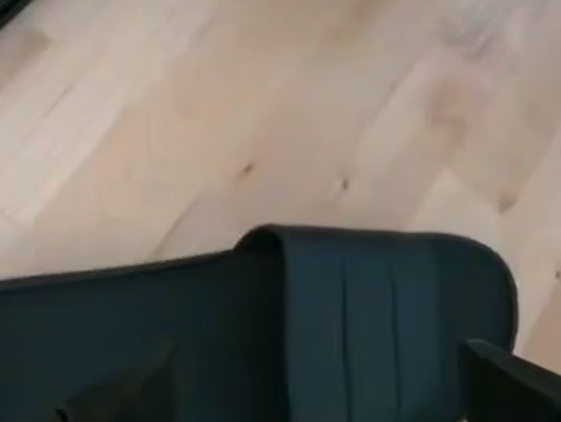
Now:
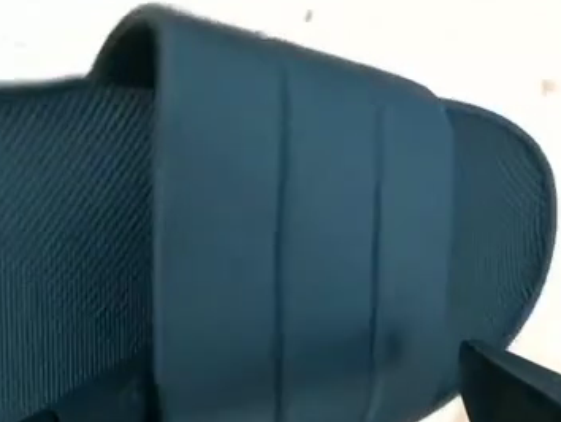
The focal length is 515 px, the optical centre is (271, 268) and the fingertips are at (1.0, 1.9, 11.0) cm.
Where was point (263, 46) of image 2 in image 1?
[333, 237]
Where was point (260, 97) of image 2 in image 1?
[334, 264]
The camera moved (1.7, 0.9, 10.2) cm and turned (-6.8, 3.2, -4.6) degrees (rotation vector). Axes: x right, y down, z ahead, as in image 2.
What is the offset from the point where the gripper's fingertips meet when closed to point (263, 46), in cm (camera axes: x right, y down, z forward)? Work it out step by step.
Match in image 1: (333, 237)
Lens distortion: small
Corrected for the turn = (333, 237) rotated by (6.8, -3.2, 4.6) degrees = (309, 179)
Parallax in y = 179 - 46 = 133 px
Pixels from centre = 179 - 268 = -89 px
Depth = (focal length * move down - pixels from centre * move ahead) / parallax = (515 * 0.9 - (-89) * 10.2) / 133 = (463.5 - (-907.8)) / 133 = 1371.3 / 133 = 10.3 cm
Right of the camera = (x - centre x) * depth / focal length = (263 - 271) * 10.3 / 515 = -0.2 cm
Down from the camera = (y - centre y) * depth / focal length = (46 - 268) * 10.3 / 515 = -4.4 cm
Offset = (right, down, depth) - fingertips = (-0.2, -4.4, 10.3) - (1.0, 1.9, 11.0) = (-1.2, -6.3, -0.7) cm
Is that point where the fingertips would close? no
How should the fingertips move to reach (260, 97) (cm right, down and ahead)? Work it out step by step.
Match in image 1: (334, 264)
Lens distortion: small
Corrected for the turn = (334, 264) rotated by (6.8, -3.2, 4.6) degrees = (308, 207)
Parallax in y = 207 - 97 = 110 px
Pixels from centre = 207 - 268 = -61 px
Depth = (focal length * move down - pixels from centre * move ahead) / parallax = (515 * 0.9 - (-61) * 10.2) / 110 = (463.5 - (-622.2)) / 110 = 1085.7 / 110 = 9.9 cm
Right of the camera = (x - centre x) * depth / focal length = (260 - 271) * 9.9 / 515 = -0.2 cm
Down from the camera = (y - centre y) * depth / focal length = (97 - 268) * 9.9 / 515 = -3.3 cm
Offset = (right, down, depth) - fingertips = (-0.2, -3.3, 9.9) - (1.0, 1.9, 11.0) = (-1.2, -5.2, -1.1) cm
Is that point where the fingertips would close? no
